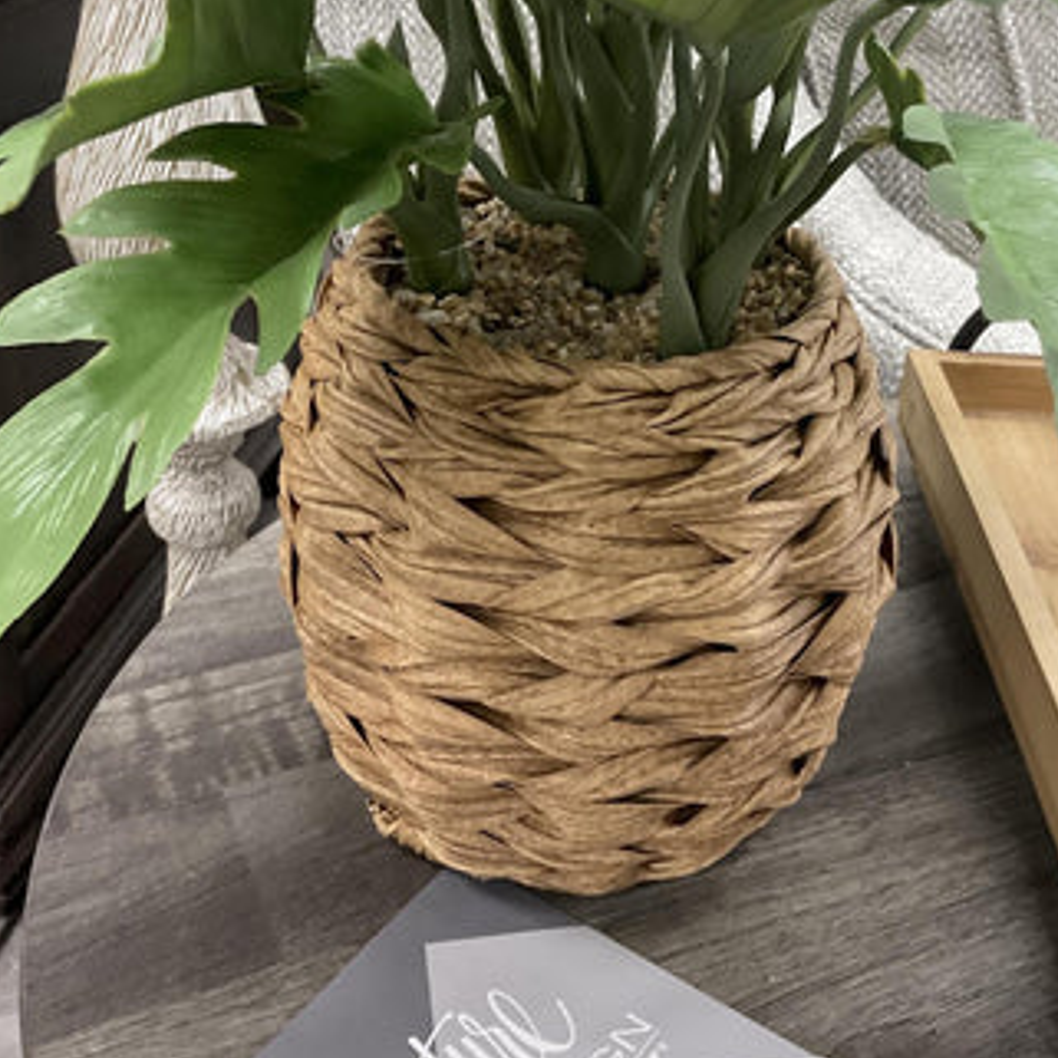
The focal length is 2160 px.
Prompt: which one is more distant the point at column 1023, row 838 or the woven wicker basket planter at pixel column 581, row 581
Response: The point at column 1023, row 838

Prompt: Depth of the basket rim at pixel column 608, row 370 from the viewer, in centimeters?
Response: 62.3 centimeters

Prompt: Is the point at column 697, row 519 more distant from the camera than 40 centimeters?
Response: Yes

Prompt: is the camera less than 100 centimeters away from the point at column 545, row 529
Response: Yes

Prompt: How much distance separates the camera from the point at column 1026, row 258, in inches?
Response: 21.5 inches

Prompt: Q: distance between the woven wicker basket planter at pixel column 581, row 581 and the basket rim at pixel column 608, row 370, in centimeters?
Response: 6.2 centimeters

